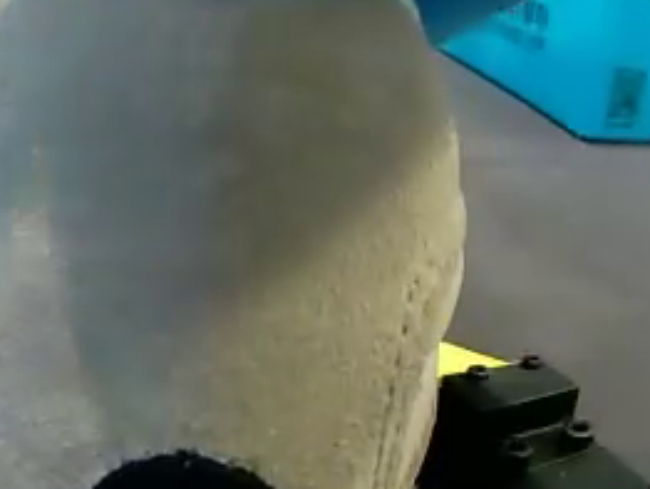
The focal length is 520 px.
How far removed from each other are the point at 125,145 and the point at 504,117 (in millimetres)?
406

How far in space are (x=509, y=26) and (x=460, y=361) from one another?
460mm

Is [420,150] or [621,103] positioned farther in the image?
[621,103]

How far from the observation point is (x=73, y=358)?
5.1 cm

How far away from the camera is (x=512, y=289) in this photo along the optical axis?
0.680ft

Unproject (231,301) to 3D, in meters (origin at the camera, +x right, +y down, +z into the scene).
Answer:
(-0.009, 0.006, 0.053)

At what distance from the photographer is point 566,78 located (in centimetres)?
38.8

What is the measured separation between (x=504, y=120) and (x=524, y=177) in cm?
11.6

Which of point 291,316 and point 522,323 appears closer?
point 291,316

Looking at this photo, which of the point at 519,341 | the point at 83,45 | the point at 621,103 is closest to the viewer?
the point at 83,45

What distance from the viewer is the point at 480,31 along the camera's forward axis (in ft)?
1.71

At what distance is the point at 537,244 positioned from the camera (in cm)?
23.9

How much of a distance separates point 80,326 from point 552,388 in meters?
0.07

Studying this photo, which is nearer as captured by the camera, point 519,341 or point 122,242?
point 122,242

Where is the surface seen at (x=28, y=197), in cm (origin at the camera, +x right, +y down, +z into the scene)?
(-3.2, -0.4, 4.9)

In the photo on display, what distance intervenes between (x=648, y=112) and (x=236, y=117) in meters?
0.45

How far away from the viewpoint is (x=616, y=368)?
16.8cm

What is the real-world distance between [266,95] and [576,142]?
0.39 metres

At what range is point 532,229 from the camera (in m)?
0.25

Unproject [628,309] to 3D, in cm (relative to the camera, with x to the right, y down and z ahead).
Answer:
(13.3, 3.3, 19.9)

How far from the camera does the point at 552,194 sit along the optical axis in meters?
0.29

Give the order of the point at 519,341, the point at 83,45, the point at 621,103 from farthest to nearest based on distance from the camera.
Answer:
the point at 621,103, the point at 519,341, the point at 83,45

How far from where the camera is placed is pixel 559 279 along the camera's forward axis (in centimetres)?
21.6
